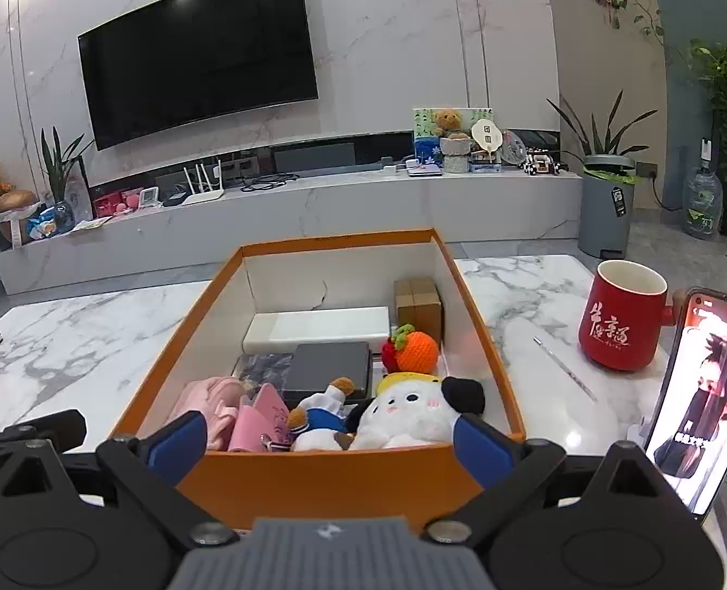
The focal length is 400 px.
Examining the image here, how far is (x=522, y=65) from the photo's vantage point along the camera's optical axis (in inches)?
62.49

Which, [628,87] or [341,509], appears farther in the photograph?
[628,87]

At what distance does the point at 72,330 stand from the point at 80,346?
7.3 centimetres

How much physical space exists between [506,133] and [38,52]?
2.69 metres

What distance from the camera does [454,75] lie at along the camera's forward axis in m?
1.64

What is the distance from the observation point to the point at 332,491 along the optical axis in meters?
0.17

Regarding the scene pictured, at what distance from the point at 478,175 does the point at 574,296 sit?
51.95 inches

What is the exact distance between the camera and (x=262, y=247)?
0.42 metres

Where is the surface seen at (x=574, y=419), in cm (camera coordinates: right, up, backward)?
(16.6, -9.4, -27.3)

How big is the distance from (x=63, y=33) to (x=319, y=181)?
1.83 metres

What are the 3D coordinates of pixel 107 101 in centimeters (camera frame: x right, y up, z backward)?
(-127.5, 102.2, -158.4)

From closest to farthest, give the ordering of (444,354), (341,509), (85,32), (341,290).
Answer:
(341,509)
(444,354)
(341,290)
(85,32)

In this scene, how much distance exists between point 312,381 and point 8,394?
0.41 m

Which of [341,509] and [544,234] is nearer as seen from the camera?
[341,509]

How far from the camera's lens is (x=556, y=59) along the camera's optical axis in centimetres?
155.2

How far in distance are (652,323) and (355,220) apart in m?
1.50

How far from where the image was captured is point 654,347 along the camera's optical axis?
1.013 feet

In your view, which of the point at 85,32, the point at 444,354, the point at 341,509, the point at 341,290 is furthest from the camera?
the point at 85,32

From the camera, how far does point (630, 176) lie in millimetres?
1354

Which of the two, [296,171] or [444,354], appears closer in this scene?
[444,354]

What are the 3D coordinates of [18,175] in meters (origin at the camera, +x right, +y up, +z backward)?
(-2.205, 0.835, -1.821)

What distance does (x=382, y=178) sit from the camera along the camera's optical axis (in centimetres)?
169.7

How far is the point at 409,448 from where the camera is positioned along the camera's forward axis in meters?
0.16
